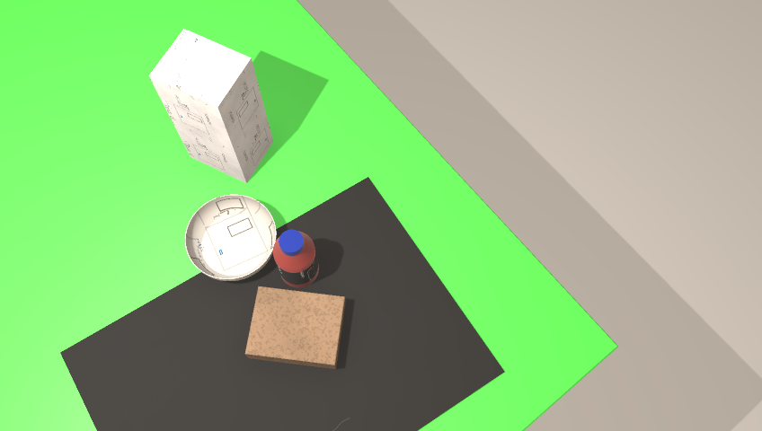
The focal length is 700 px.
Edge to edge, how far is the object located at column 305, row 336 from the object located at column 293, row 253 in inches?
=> 0.5
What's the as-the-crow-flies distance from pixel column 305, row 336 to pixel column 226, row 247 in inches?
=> 6.8
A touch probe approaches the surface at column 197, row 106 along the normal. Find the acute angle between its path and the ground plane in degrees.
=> 0
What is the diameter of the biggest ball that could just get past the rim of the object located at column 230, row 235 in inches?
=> 4.7
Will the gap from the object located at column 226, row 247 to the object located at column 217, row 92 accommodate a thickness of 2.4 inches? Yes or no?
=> no
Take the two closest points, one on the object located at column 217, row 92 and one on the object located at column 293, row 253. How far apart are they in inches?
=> 5.0
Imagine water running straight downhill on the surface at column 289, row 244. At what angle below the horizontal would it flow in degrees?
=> 0
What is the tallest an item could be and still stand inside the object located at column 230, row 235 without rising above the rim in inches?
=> 1.2
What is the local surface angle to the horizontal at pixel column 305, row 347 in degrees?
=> 0
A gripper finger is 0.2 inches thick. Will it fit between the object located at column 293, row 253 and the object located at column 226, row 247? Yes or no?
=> yes
